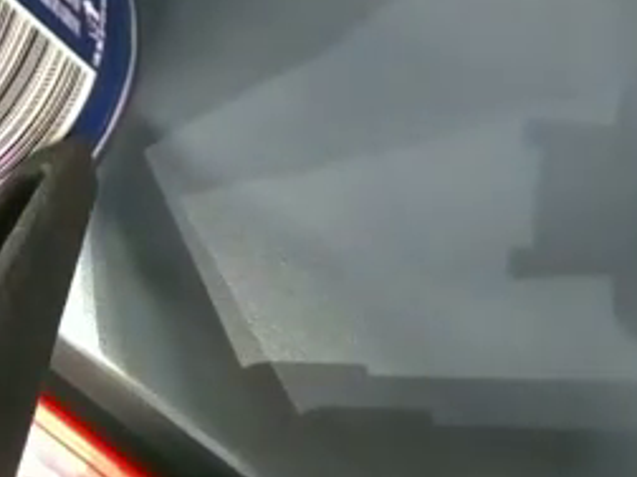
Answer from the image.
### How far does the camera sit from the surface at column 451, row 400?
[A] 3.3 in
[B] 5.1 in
B

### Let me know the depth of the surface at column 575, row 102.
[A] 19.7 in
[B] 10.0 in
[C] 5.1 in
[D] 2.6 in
C

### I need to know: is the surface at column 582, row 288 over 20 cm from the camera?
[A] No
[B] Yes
A

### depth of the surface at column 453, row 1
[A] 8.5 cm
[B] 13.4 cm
B

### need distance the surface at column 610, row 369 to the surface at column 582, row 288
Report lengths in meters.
0.013 m.

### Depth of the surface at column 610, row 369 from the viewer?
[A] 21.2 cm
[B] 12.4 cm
B

